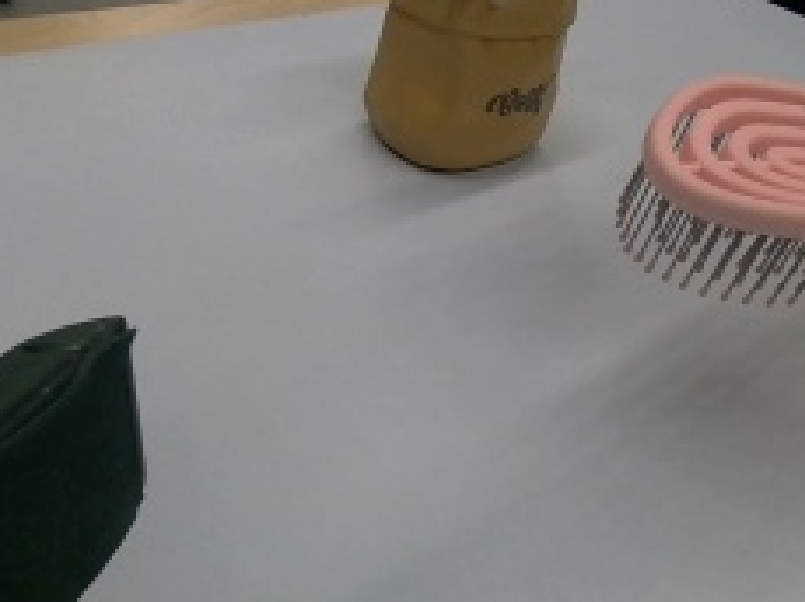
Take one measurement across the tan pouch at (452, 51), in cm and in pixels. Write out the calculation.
Real span: about 7.6 cm
Endpoints: (382, 34), (559, 77)
Apparent span = sqrt((559 - 382)^2 + (77 - 34)^2) = 182 px
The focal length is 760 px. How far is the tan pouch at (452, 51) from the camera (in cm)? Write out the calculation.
Depth = focal length * real span / apparent span = 760 * 7.6 / 182 = 31.7 cm
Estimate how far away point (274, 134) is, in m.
0.333
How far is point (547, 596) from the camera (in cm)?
17.9
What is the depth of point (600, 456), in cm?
21.5
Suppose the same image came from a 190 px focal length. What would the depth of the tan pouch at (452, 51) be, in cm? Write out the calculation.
Depth = focal length * real span / apparent span = 190 * 7.6 / 182 = 7.9 cm
